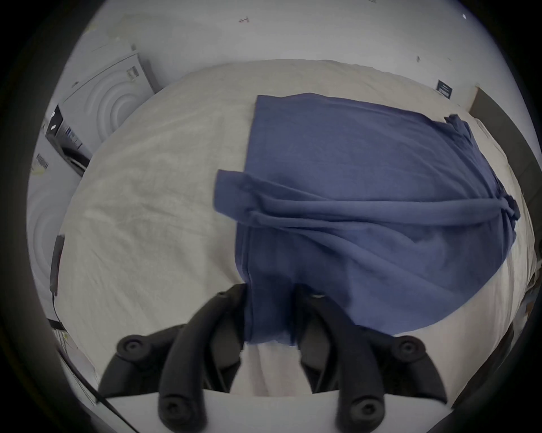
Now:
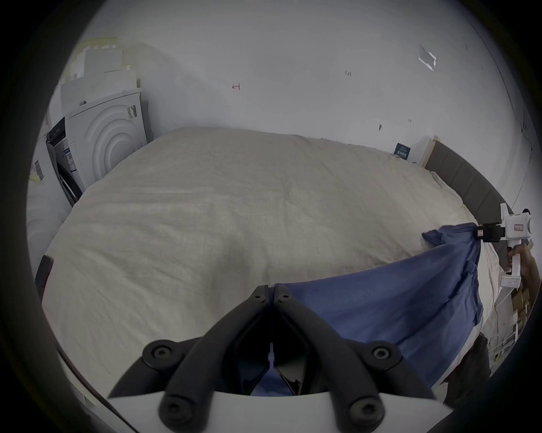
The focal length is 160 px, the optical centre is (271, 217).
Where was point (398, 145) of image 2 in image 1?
[439, 82]
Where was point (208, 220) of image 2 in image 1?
[216, 134]
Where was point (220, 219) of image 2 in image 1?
[231, 131]
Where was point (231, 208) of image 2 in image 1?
[246, 117]
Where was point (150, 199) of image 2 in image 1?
[150, 134]
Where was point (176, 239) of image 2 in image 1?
[173, 165]
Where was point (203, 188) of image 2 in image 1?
[212, 106]
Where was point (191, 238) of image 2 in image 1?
[192, 158]
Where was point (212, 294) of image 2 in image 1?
[213, 231]
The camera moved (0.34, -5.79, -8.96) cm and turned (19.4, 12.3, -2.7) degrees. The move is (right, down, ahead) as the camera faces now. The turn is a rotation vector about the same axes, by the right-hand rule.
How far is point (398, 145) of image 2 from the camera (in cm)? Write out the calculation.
In image 1: (439, 82)
Lens distortion: too large to triangulate
Depth by eye: about 92.1 cm
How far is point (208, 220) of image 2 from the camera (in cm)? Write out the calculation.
In image 1: (216, 134)
Lens distortion: too large to triangulate
Depth by eye: about 29.6 cm
